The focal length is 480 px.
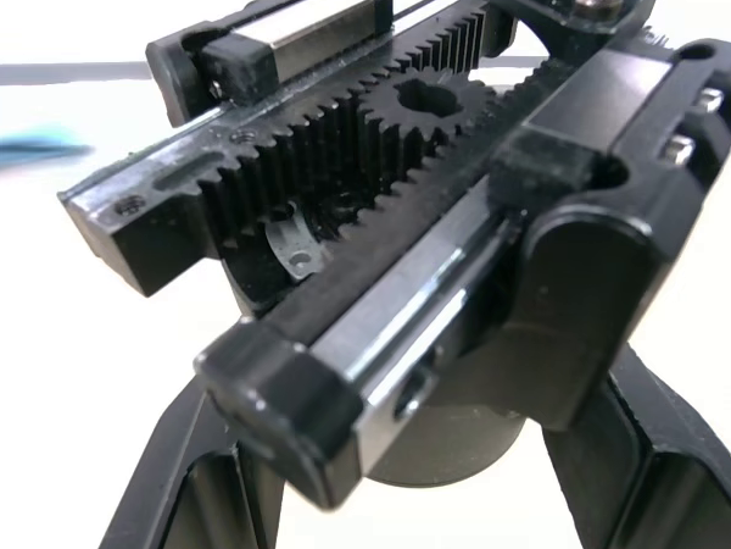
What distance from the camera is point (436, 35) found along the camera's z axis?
8.1 centimetres

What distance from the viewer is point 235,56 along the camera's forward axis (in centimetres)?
6.4

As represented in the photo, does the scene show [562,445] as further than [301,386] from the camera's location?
Yes

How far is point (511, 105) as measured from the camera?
64 mm

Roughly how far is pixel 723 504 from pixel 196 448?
0.065m

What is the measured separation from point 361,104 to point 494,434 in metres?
0.063

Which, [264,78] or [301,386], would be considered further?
[264,78]

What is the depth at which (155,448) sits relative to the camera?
6.3 cm

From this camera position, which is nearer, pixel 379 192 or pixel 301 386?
pixel 301 386

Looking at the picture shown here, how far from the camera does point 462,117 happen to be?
0.064 meters

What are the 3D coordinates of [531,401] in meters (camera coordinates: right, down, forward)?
(0.022, 0.017, 0.064)

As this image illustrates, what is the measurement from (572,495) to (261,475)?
50 millimetres

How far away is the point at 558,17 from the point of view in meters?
0.073

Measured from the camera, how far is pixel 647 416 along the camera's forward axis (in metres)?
0.061

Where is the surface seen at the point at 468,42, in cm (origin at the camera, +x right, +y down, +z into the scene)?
(1.8, -4.1, 8.5)

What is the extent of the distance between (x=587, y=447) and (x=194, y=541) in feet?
0.184

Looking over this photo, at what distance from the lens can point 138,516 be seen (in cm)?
5.6

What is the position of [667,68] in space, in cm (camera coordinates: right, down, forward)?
(4.0, -2.7, 6.3)

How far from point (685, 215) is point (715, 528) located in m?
0.039

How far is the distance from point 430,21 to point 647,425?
71mm

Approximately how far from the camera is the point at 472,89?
0.231 ft
